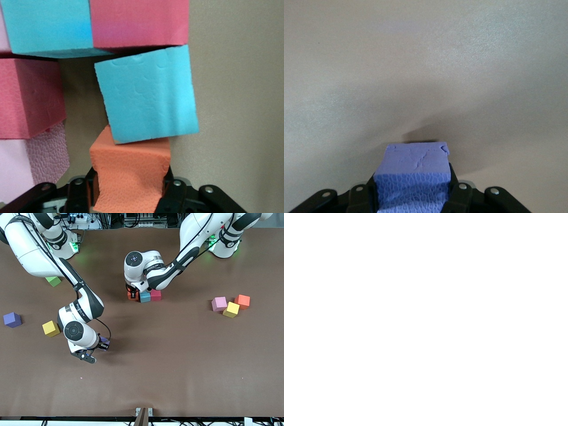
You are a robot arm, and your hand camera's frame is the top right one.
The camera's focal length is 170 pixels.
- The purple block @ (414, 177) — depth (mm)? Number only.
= 121
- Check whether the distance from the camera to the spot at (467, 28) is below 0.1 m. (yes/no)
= No.
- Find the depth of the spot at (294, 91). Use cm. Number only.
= 18.6
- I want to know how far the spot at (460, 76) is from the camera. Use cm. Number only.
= 18.4
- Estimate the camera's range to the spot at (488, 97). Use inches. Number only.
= 7.4
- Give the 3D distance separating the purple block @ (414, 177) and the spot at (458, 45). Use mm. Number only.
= 133
